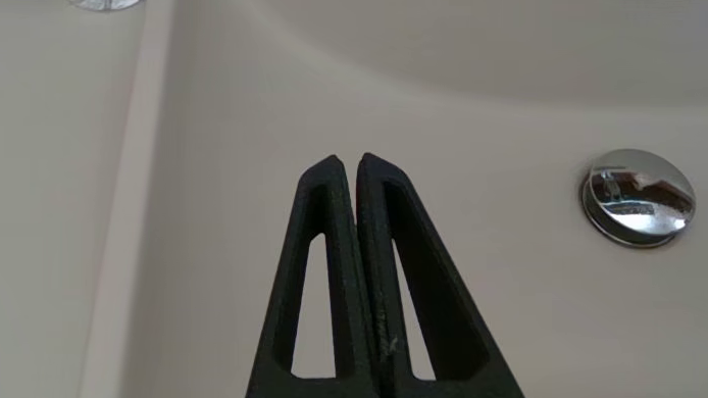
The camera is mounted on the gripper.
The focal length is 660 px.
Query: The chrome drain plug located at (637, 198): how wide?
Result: Something like 7.0 centimeters.
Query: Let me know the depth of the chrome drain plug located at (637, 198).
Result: Maybe 43.0 centimeters.
